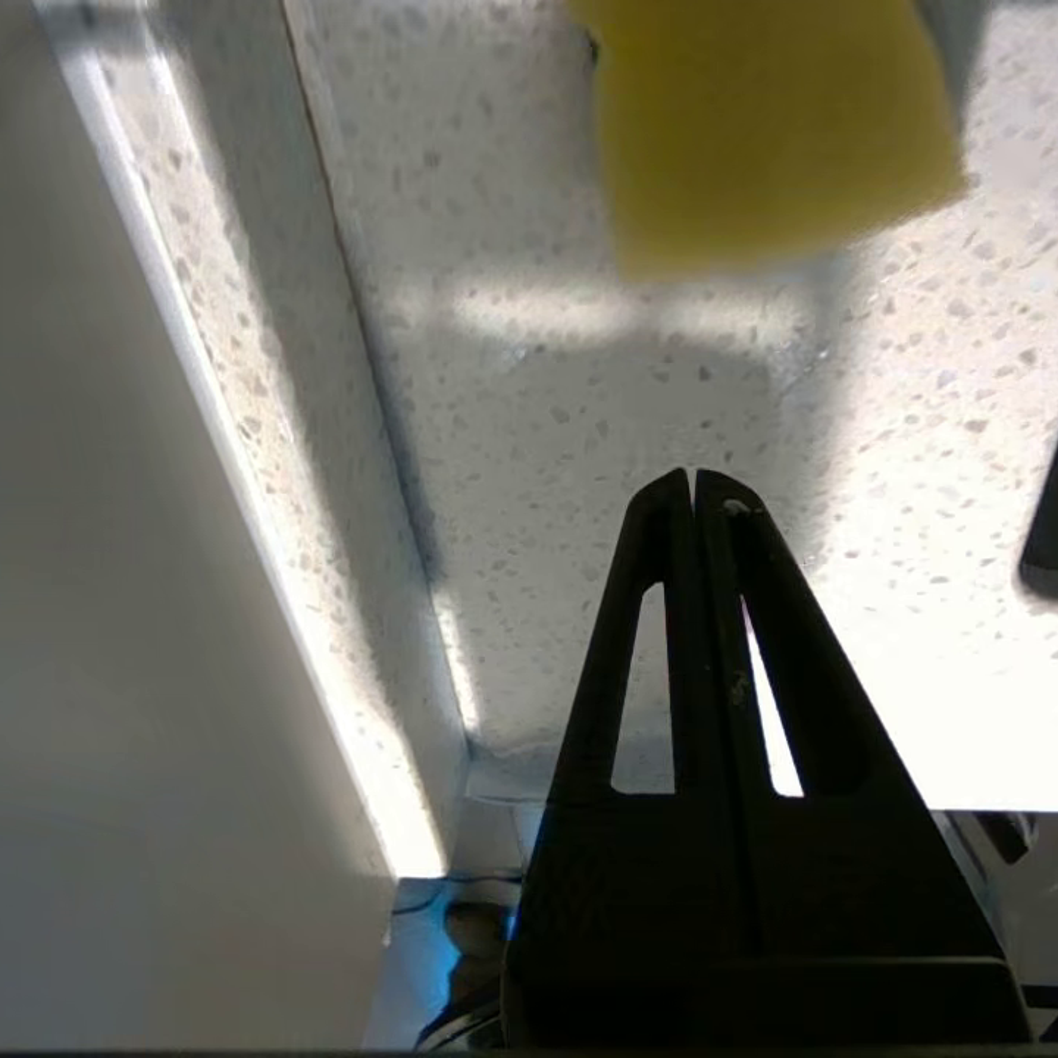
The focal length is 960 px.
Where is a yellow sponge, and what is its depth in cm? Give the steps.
Location: (775, 119)
Endpoints: (600, 144), (943, 83)
Span in the image = √((943 − 600)² + (144 − 83)²) = 348 px
True span ≈ 5.3 cm
Depth = focal length × true span / span in the image = 960 × 5.3 / 348 = 14.6 cm
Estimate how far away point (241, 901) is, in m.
0.171
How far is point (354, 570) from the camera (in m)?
0.195
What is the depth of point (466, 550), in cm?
23.8
